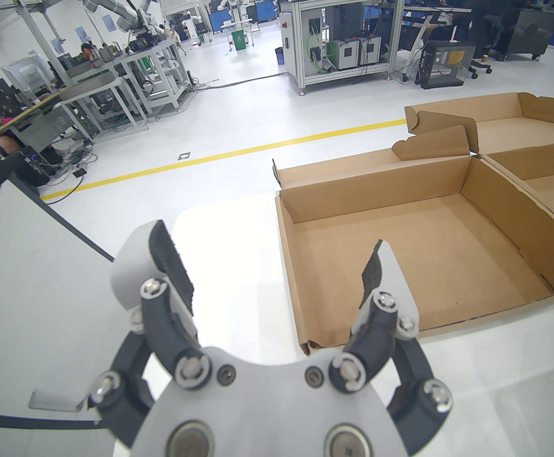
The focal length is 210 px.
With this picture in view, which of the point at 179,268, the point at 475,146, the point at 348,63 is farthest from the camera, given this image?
the point at 348,63

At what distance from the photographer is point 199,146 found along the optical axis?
80.32 inches

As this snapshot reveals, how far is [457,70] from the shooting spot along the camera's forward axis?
2.017 m

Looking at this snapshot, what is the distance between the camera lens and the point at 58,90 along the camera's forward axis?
2.389 m

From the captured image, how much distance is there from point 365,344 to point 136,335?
0.085 m

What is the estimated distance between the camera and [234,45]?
4847 millimetres

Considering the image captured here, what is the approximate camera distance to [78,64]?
263.7cm

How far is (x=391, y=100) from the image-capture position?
2018 millimetres

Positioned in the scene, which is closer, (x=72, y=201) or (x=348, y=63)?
(x=72, y=201)

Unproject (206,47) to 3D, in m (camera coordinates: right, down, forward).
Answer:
(-1.551, -4.756, 5.123)

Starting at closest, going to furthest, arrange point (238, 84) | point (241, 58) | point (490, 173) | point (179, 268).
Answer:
point (179, 268) < point (490, 173) < point (238, 84) < point (241, 58)

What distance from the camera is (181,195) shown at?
5.139ft

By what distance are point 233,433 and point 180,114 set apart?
10.955 ft

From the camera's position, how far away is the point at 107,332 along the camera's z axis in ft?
1.569

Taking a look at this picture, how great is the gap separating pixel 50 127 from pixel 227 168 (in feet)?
8.150

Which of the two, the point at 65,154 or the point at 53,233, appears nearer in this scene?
the point at 53,233

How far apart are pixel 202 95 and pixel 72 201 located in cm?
232.8

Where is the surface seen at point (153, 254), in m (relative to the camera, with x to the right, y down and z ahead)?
(-0.049, 0.011, 0.089)

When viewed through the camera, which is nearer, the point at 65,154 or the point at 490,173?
the point at 490,173

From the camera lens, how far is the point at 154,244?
0.092 m

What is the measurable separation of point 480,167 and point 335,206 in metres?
0.221

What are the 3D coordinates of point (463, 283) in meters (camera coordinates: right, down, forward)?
(0.245, 0.066, 0.242)

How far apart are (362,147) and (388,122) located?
0.475 meters
